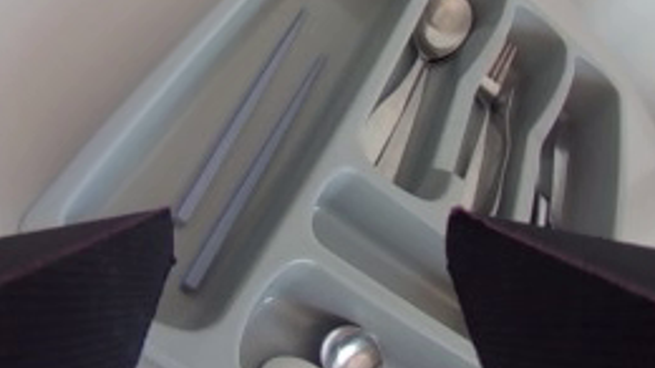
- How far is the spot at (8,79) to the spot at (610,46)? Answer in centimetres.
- approx 76.3 centimetres
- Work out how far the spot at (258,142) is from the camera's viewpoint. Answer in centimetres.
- 30.3 centimetres, roughly.
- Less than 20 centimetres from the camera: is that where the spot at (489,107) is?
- no
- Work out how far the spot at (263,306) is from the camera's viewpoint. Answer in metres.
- The depth is 0.258 metres.
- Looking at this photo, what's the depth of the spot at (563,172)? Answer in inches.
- The spot at (563,172) sits about 16.6 inches away.
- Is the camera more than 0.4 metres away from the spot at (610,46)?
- yes
